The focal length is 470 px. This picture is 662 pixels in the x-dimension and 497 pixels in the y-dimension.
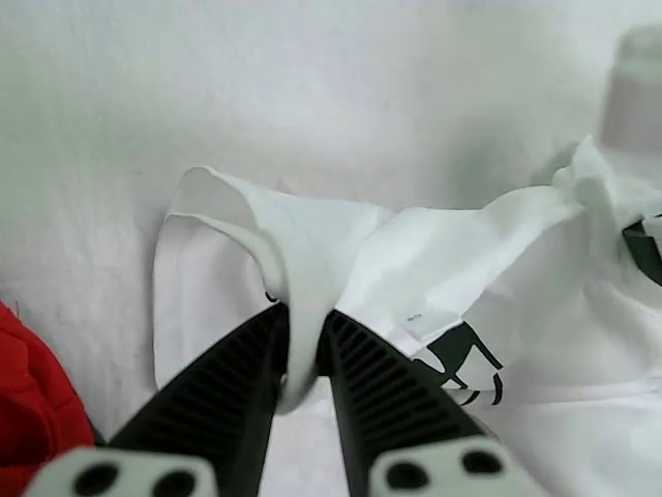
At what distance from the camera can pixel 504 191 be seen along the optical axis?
251 mm

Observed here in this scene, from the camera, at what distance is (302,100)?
0.795ft

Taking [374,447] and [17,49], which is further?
[17,49]

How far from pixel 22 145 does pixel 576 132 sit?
11.42 inches

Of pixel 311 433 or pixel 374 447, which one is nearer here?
pixel 374 447

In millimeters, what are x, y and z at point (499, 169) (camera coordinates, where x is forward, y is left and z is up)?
(249, -89, 42)

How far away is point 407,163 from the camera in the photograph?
0.813 feet

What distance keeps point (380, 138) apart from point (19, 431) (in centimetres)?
22.3

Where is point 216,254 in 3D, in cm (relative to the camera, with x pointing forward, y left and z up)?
(19.2, 4.7, -0.2)

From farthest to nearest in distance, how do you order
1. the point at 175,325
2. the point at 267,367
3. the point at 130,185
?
the point at 130,185 → the point at 175,325 → the point at 267,367

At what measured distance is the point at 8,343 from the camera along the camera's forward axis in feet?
0.707

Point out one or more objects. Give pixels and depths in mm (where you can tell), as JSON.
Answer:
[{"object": "red shirt", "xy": [26, 405], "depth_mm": 215}, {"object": "white shirt", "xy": [445, 260]}]

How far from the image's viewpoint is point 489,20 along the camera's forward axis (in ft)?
0.782

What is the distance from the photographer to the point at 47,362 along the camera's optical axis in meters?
0.232

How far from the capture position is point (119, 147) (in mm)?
244

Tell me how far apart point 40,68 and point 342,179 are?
0.537 feet

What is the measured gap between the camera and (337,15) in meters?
0.237
